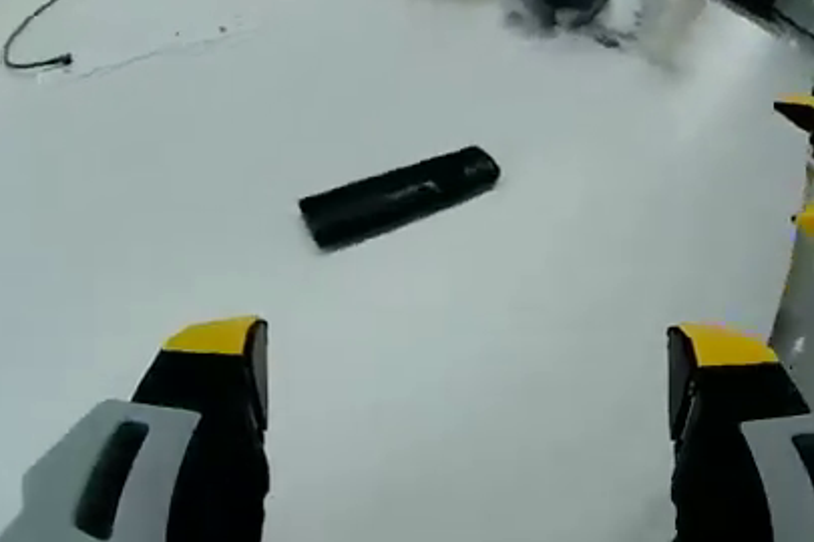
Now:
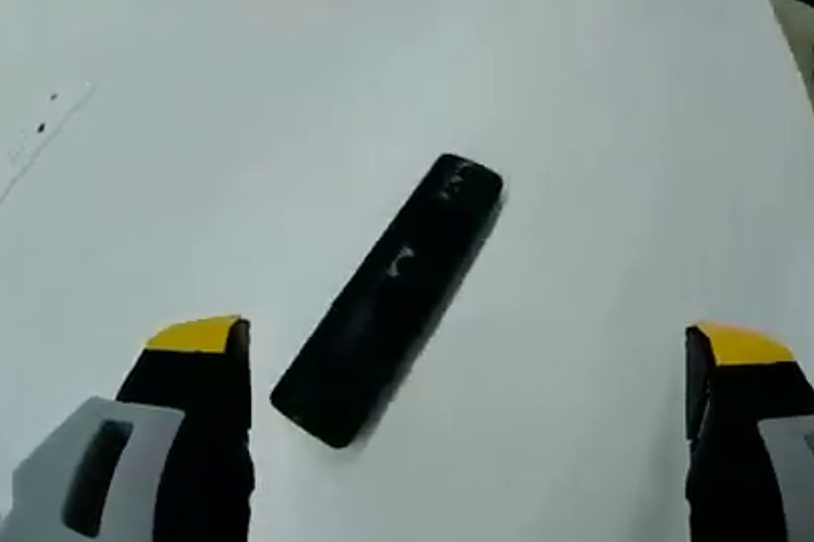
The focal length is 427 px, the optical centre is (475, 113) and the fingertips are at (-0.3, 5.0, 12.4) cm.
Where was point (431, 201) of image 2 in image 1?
[452, 166]
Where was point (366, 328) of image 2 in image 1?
[365, 216]
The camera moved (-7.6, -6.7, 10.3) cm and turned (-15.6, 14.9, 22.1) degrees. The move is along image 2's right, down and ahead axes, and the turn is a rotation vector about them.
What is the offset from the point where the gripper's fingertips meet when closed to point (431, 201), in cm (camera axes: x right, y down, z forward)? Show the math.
Same point in image 1: (452, 166)
Lens distortion: small
Corrected for the turn = (452, 166) rotated by (15.6, -14.9, -22.1) degrees = (339, 78)
Disparity in y = 78 − 201 = -123 px
Pixels from centre = 78 − 113 = -35 px
Depth = (focal length × move down − pixels from centre × move ahead) ÷ disparity = (427 × (-6.7) − (-35) × 10.3) ÷ (-123) = (-2860.9 − (-360.5)) ÷ (-123) = -2500.4 ÷ (-123) = 20.3 cm
Right of the camera = (x − centre x) × depth ÷ focal length = (431 − 475) × 20.3 ÷ 427 = -2.1 cm
Down from the camera = (y − centre y) × depth ÷ focal length = (201 − 113) × 20.3 ÷ 427 = 4.2 cm
From the fingertips = (right, down, depth) − fingertips = (-2.1, 4.2, 20.3) − (-0.3, 5.0, 12.4) = (-1.8, -0.8, 7.9) cm
Is that point where the fingertips would close? no
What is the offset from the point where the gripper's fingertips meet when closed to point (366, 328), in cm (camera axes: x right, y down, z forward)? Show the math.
Same point in image 1: (365, 216)
Lens distortion: too large to triangulate
Depth by eye ≈ 15.8 cm
Right of the camera ≈ -4.5 cm
Down from the camera ≈ 9.0 cm
From the fingertips = (right, down, depth) − fingertips = (-4.5, 9.0, 15.8) − (-0.3, 5.0, 12.4) = (-4.2, 4.0, 3.4) cm
Is that point where the fingertips would close? no
